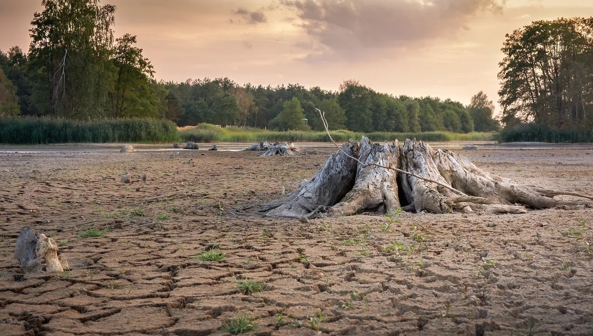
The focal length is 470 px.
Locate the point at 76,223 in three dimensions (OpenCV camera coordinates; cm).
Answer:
(-298, 75, 641)

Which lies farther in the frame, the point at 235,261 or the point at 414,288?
the point at 235,261

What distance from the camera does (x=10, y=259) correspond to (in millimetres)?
4469

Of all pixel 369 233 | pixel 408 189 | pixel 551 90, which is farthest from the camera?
pixel 551 90

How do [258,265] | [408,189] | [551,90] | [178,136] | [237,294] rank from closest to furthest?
[237,294] → [258,265] → [408,189] → [178,136] → [551,90]

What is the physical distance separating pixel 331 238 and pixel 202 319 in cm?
242

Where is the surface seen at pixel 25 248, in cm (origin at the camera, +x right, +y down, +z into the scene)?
(-230, 68, 403)

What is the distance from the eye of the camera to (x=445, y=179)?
7.49 meters

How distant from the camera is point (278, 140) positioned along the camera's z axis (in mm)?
43406

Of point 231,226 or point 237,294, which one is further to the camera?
point 231,226

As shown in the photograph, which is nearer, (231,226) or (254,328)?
(254,328)

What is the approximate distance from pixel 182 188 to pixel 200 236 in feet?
17.0

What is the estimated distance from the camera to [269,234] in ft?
18.1

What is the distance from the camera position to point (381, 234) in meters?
5.24

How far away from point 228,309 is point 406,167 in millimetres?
5072

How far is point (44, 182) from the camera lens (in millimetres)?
10492

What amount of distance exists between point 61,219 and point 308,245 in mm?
3907

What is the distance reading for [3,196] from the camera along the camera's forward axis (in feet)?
27.5

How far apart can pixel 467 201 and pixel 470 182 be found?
67 cm

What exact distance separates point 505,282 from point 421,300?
76cm

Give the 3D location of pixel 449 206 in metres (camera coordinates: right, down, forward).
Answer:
(2.15, 0.54, 6.67)

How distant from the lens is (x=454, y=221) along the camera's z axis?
5.90m

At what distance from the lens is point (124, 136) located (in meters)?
32.4
